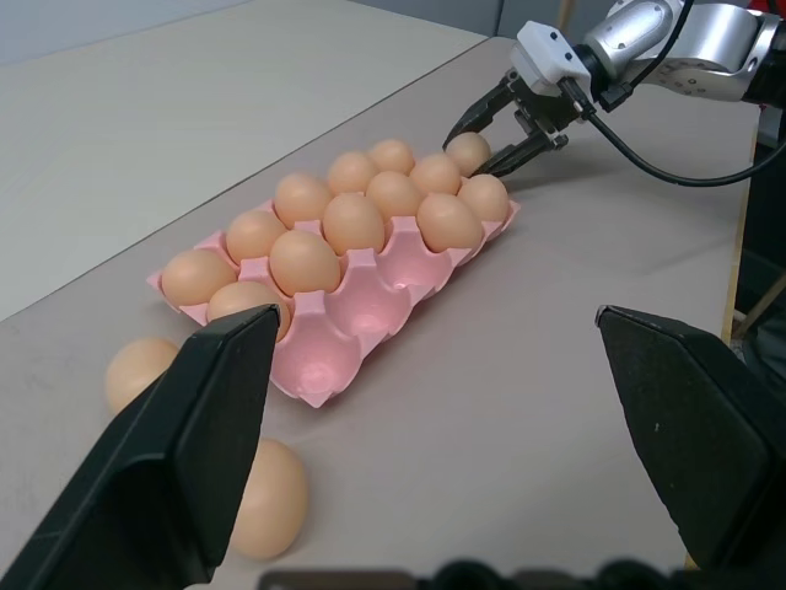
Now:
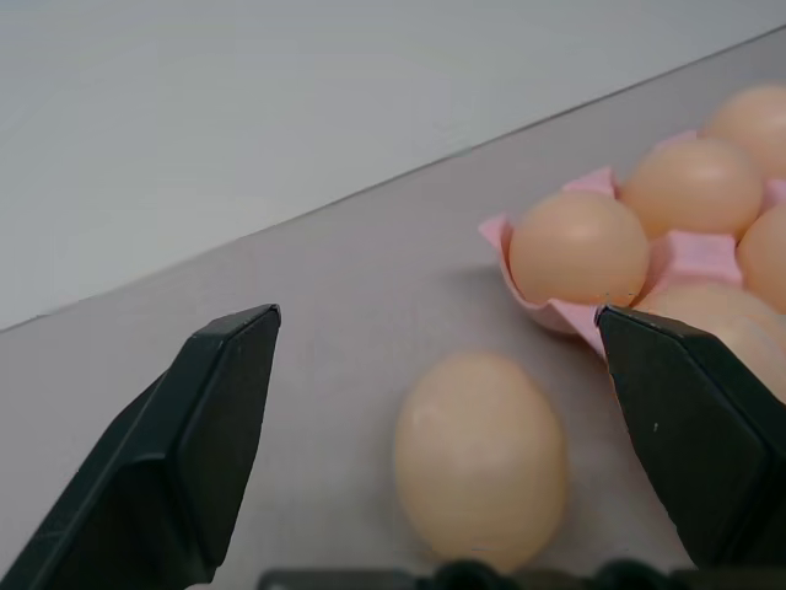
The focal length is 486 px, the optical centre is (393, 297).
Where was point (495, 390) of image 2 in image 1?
[142, 353]
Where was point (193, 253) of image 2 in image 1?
out of view
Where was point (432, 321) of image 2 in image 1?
[138, 334]
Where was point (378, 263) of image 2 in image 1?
[104, 311]
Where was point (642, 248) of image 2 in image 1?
[221, 273]
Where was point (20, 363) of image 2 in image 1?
out of view
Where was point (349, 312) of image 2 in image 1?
[87, 343]
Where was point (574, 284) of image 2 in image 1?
[185, 298]
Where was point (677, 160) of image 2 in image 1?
[240, 224]
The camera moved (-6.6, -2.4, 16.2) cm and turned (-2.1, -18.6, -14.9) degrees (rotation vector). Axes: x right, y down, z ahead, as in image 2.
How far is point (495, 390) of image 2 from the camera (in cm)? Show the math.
Match in image 1: (142, 353)
Lens distortion: small
Without the rotation = (142, 353) rotated by (2.1, 18.6, 14.9) degrees = (314, 290)
Disparity in x = 314 - 495 = -181 px
Pixels from centre = 314 - 393 = -79 px
Depth = (focal length * move right - pixels from centre * move ahead) / disparity = (486 * (-6.6) - (-79) * 16.2) / (-181) = (-3207.6 - (-1279.8)) / (-181) = -1927.8 / (-181) = 10.7 cm
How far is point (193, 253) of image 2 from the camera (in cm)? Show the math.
Match in image 1: out of view, so can't triangulate
Estimated depth: about 18.5 cm
